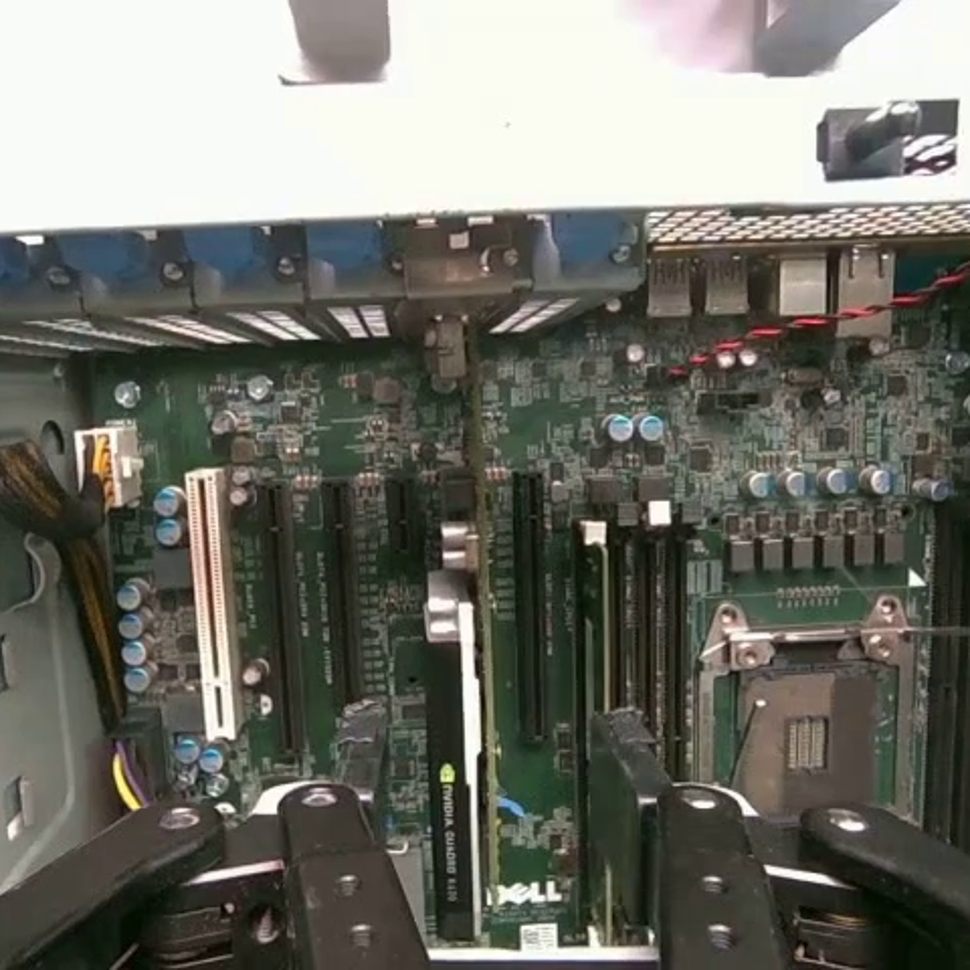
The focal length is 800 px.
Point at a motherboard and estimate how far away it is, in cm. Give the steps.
Pixel: (673, 506)
Edge pixels: (128, 668), (952, 584)
Span in the image = sqrt((952 - 128)^2 + (668 - 584)^2) = 828 px
True span: about 27.7 cm
Depth = focal length * true span / span in the image = 800 * 27.7 / 828 = 26.8 cm
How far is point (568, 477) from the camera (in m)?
0.261
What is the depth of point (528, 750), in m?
0.271
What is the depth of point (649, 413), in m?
0.259
